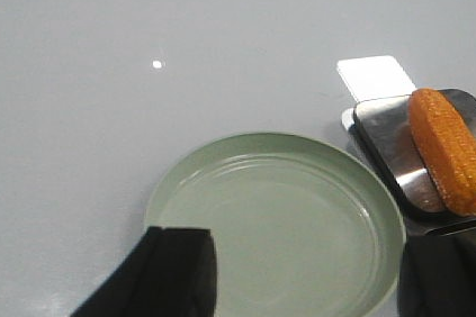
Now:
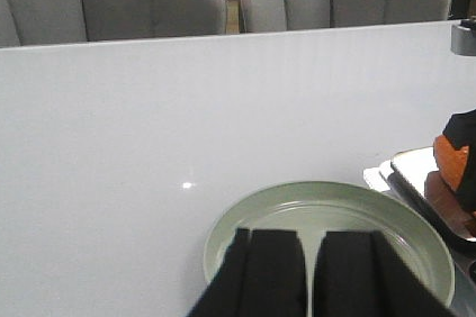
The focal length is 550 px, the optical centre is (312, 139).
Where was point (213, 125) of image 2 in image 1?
[165, 50]
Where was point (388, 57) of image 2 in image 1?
out of view
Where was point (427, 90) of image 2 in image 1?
[402, 16]
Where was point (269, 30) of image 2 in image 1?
out of view
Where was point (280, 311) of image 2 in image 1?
on the gripper
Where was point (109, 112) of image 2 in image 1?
[48, 29]
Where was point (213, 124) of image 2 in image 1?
[165, 49]
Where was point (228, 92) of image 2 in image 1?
[184, 9]
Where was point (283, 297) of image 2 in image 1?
on the gripper
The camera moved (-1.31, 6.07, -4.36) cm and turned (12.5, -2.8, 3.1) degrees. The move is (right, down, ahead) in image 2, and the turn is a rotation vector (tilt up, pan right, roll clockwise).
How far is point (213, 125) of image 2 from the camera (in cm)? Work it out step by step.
Match in image 1: (165, 50)
Lens distortion: small
Corrected for the turn = (165, 50) rotated by (-12.5, 2.8, -3.1) degrees = (194, 178)
Shift in y = 178 - 125 = 53 px
Pixels from centre = 178 - 139 = 39 px
Depth = (focal length * move down - pixels from centre * move ahead) / shift = (550 * 6.07 - 39 * (-4.36)) / 53 = (3338.5 - (-170.04)) / 53 = 3508.54 / 53 = 66.2 cm
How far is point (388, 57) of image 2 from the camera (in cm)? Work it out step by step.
Match in image 1: out of view, so can't triangulate
Estimated depth: about 86.8 cm
